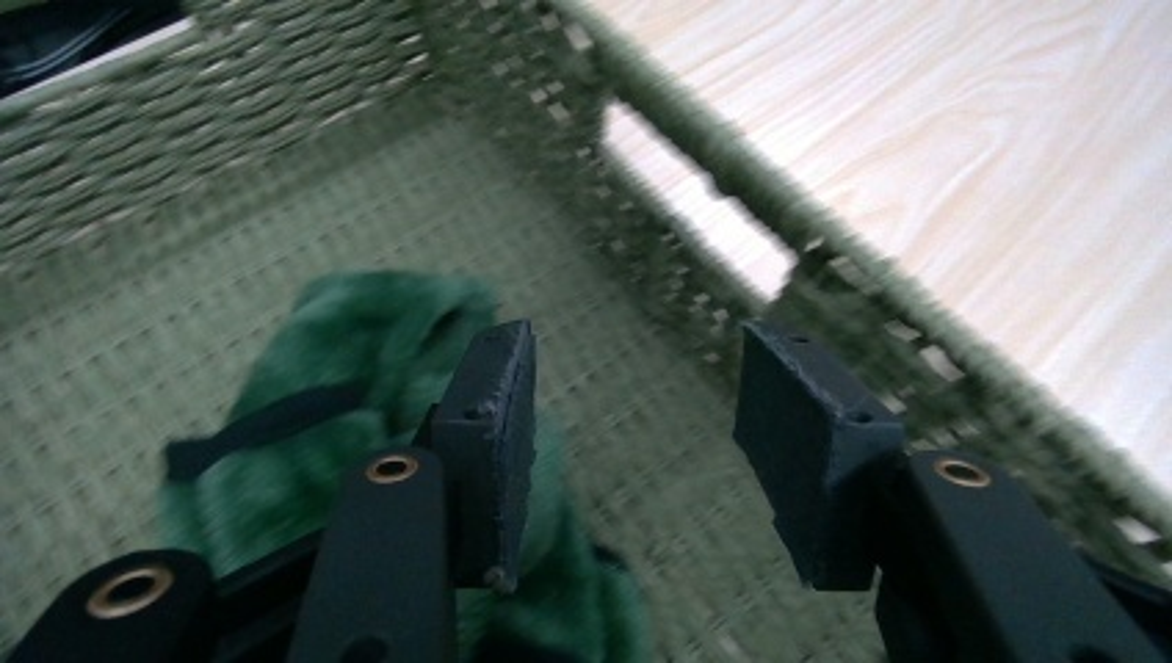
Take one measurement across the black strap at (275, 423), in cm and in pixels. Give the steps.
Actual span ~ 5.1 cm
Edge pixels: (168, 466), (363, 389)
Apparent span = sqrt((363 - 168)**2 + (466 - 389)**2) = 210 px
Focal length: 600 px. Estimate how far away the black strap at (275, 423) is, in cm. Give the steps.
Distance = focal length * actual span / apparent span = 600 * 5.1 / 210 = 14.6 cm
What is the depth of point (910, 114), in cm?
31.6
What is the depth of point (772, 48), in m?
0.340
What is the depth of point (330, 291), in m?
0.216
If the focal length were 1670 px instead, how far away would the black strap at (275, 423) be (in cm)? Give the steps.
Distance = focal length * actual span / apparent span = 1670 * 5.1 / 210 = 40.6 cm
